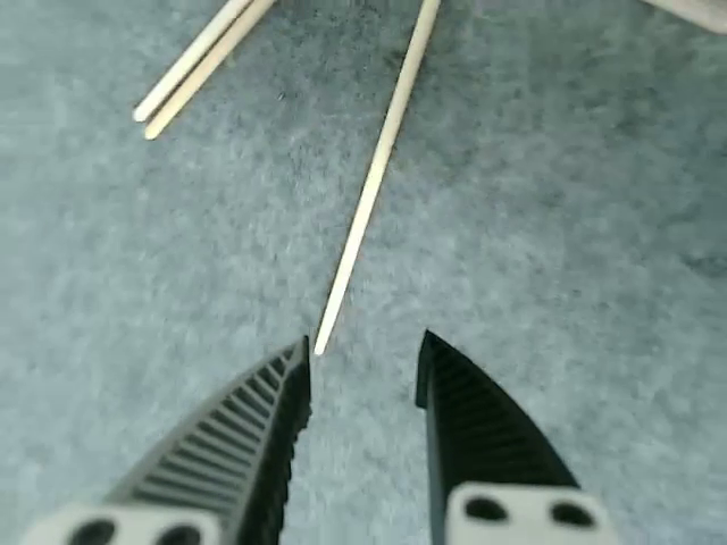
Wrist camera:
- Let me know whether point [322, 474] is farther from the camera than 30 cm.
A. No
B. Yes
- A.
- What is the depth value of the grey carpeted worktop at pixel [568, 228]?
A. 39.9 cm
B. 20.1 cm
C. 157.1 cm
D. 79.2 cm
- B.
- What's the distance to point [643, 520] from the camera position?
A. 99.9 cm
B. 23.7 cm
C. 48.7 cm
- B.
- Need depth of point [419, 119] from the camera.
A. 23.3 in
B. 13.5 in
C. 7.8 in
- C.
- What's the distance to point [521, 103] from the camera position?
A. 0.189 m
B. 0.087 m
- A.
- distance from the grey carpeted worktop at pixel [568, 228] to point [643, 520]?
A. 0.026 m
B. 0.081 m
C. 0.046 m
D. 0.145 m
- D.
